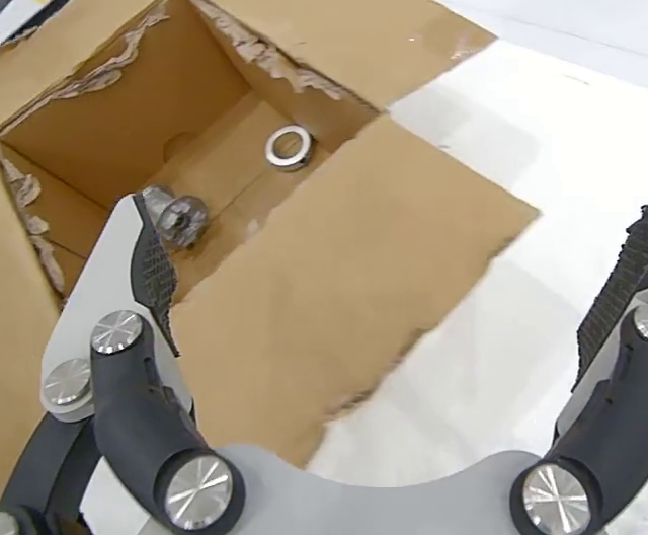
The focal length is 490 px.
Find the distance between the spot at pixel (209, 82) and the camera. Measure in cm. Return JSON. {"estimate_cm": 55.8}
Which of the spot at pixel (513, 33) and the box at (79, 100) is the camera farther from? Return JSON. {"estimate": "spot at pixel (513, 33)"}
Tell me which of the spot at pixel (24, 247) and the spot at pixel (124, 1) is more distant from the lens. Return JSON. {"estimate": "spot at pixel (124, 1)"}
